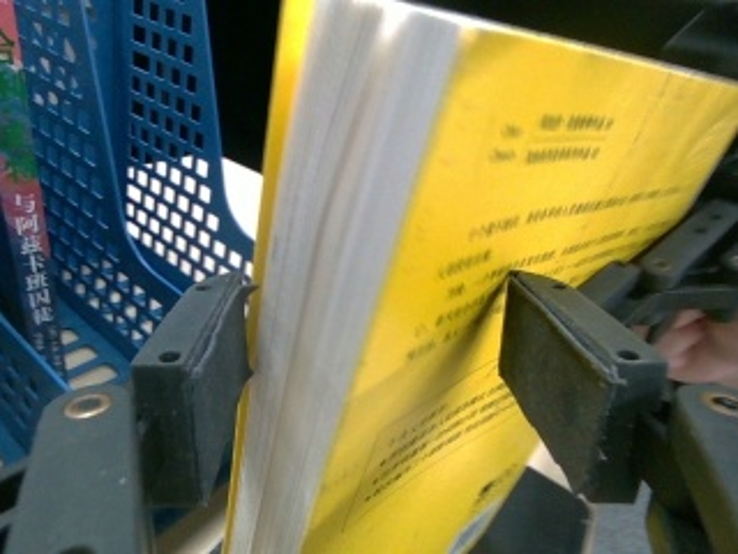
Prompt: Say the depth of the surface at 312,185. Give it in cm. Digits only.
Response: 8.8

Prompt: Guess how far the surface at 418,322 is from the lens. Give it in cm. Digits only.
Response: 9.7

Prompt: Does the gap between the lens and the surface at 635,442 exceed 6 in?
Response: no

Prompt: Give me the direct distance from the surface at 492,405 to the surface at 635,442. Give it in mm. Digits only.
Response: 83

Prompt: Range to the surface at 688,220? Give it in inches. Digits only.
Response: 6.5

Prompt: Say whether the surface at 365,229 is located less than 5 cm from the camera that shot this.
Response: no

